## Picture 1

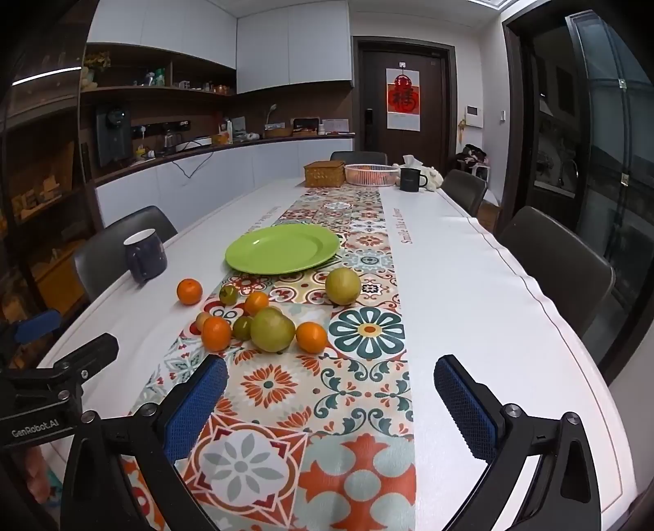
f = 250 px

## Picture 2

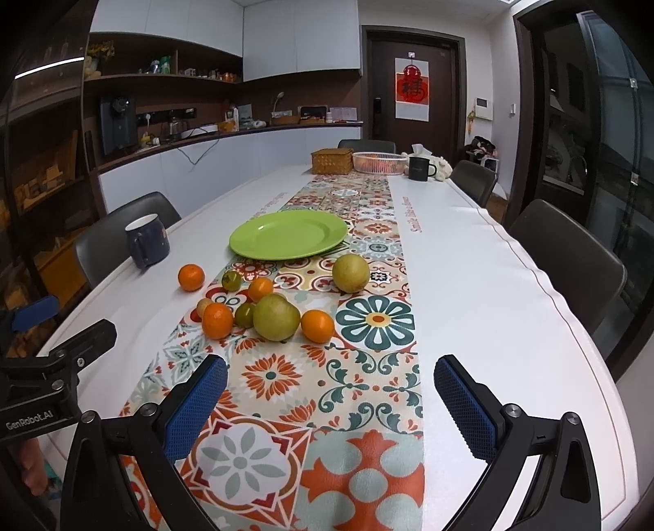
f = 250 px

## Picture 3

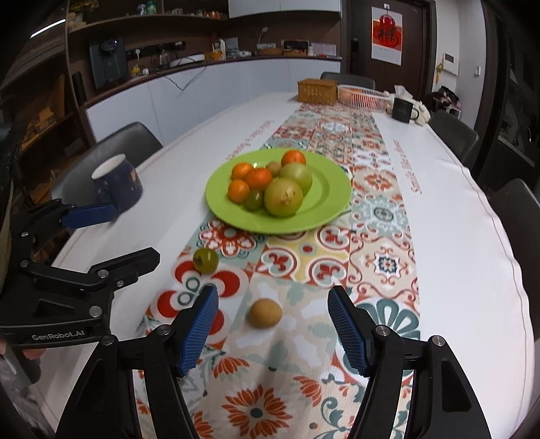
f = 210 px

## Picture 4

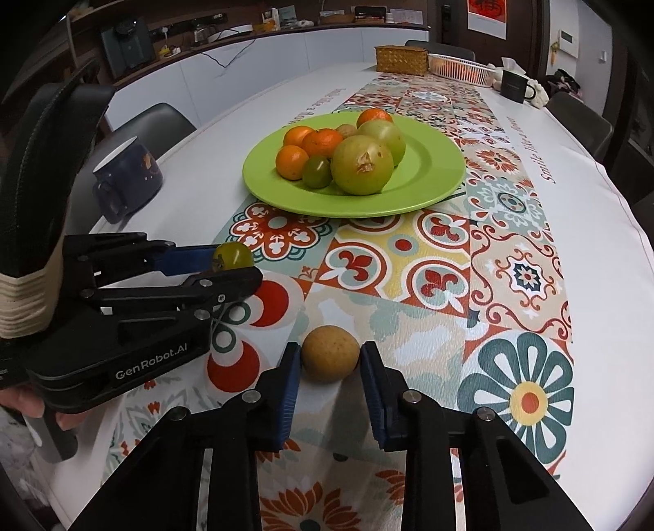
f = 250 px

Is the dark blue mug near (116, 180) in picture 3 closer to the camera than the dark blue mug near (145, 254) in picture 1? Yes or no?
Yes
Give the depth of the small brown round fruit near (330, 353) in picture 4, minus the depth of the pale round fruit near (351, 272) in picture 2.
-0.191 metres
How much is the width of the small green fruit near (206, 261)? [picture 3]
0.029 metres
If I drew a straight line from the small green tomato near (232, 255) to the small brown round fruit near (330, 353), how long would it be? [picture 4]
0.086 metres
